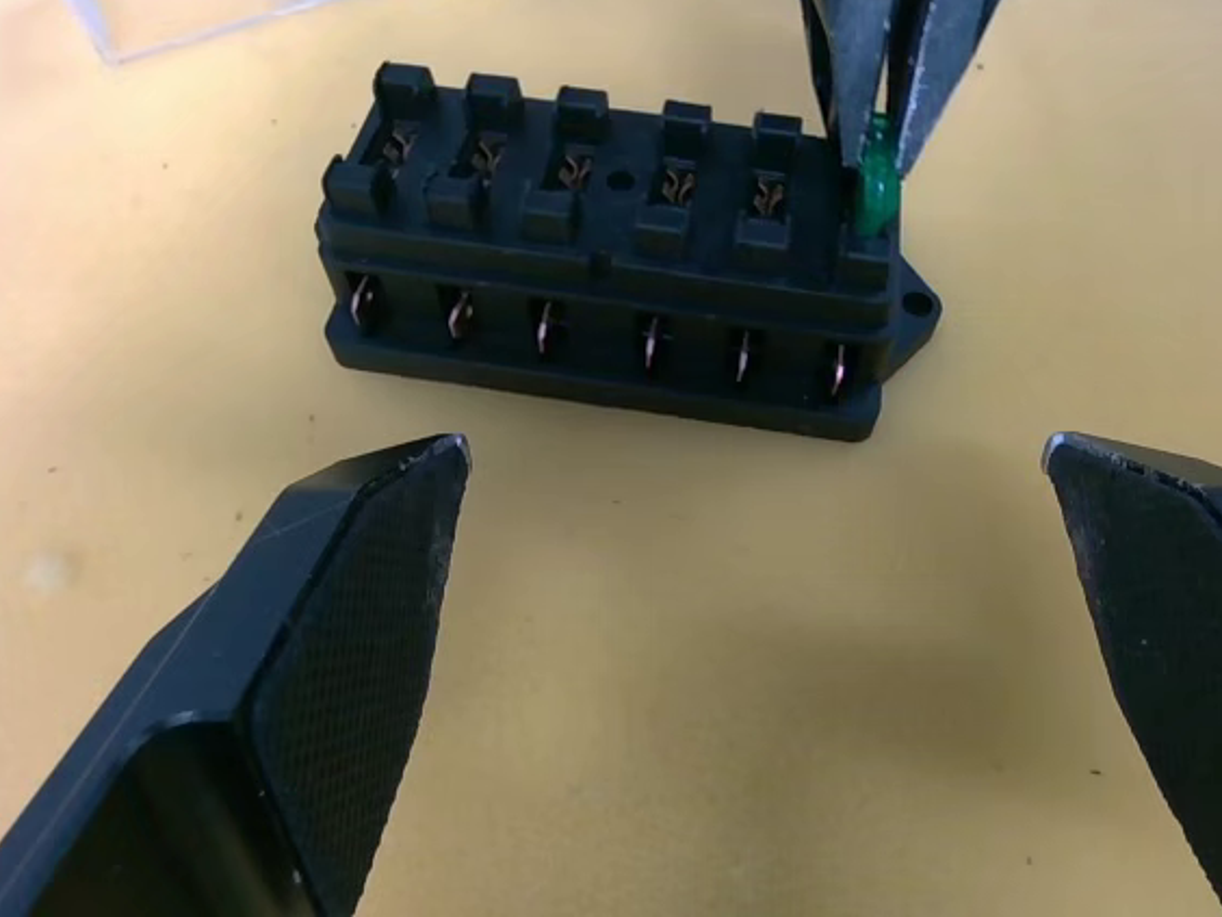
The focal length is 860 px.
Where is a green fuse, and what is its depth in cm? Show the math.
Position in the image: (878, 198)
Endpoints: (878, 113), (878, 233)
Size in the image = 233 − 113 = 120 px
Physical size ≈ 1.7 cm
Distance from the camera = focal length × physical size ÷ size in the image = 860 × 1.7 ÷ 120 = 12.2 cm
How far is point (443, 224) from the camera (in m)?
0.129
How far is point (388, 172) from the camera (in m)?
0.132
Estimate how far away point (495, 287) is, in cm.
13.1
